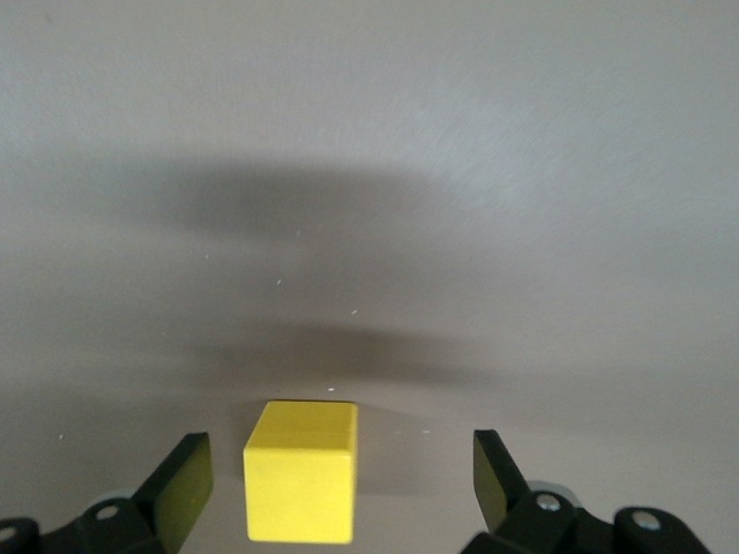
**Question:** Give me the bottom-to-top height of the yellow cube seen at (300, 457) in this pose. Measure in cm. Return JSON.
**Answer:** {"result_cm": 5.1}

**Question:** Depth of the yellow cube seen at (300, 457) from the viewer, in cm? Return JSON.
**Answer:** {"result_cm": 20.7}

